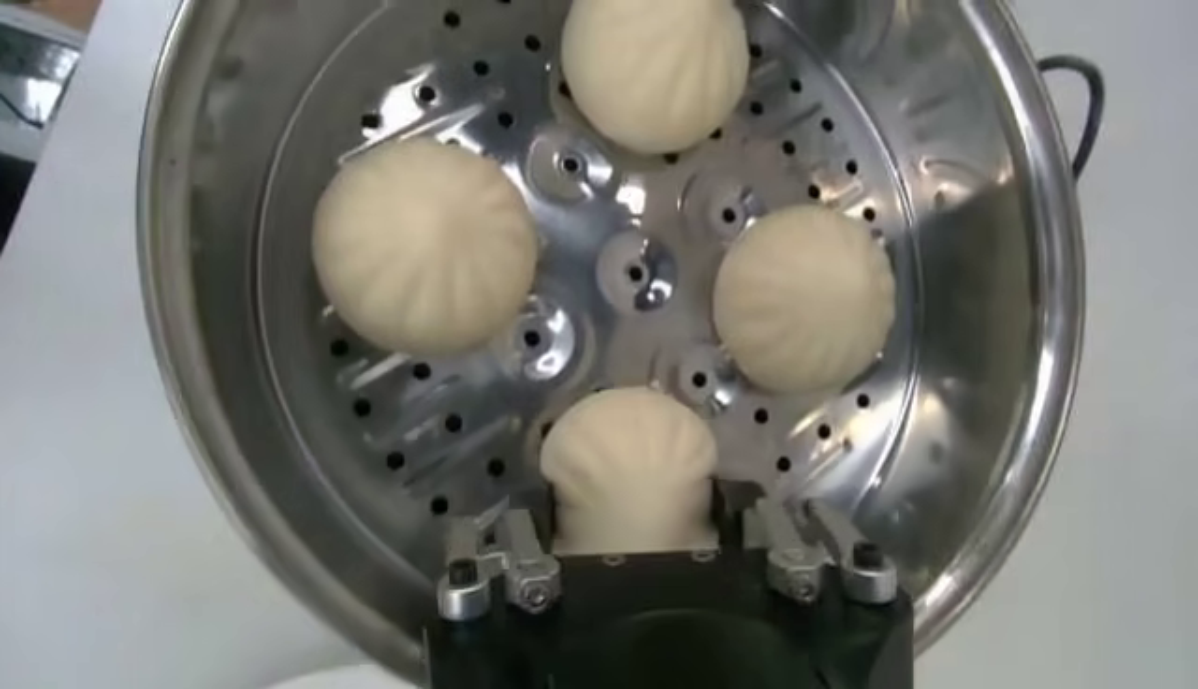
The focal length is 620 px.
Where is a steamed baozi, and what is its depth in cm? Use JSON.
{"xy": [425, 233], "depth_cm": 17.8}
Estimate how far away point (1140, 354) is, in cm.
48.3
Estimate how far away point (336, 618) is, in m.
0.19
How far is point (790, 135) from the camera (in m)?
0.27
